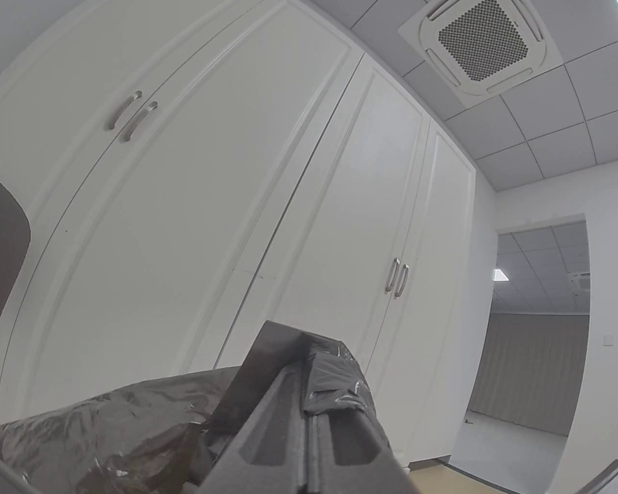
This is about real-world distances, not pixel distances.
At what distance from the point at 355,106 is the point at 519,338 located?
21.362 feet

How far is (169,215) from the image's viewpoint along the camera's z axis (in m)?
0.453

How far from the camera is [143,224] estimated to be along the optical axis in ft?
1.401

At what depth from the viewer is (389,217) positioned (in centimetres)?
74.2

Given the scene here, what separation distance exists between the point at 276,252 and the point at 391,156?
51.3 centimetres

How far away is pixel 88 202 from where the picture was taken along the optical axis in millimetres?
375

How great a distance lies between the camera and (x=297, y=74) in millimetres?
636

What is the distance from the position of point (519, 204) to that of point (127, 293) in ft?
10.133

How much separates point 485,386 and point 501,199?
4830 mm

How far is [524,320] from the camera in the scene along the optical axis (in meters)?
4.582

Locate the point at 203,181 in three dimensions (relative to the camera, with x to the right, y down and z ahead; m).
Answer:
(-0.220, -0.136, 0.492)

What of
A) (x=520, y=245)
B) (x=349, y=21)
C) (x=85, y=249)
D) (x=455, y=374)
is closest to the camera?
(x=85, y=249)

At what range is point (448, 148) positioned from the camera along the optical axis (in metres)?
0.970

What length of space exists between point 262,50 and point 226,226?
1.704ft

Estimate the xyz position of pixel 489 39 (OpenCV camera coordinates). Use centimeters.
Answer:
(117.9, -133.3, 109.5)

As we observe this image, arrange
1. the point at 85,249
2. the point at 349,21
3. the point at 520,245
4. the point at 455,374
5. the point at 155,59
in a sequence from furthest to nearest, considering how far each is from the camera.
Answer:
the point at 520,245 → the point at 455,374 → the point at 349,21 → the point at 155,59 → the point at 85,249

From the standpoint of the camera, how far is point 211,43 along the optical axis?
515 mm

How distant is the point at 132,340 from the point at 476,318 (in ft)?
8.216

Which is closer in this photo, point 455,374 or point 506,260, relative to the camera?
point 455,374

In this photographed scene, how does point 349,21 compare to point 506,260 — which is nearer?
point 349,21

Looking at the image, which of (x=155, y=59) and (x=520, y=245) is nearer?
(x=155, y=59)

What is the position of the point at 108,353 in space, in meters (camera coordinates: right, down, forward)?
(-0.372, 0.202, 0.371)

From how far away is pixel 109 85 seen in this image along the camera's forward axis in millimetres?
392
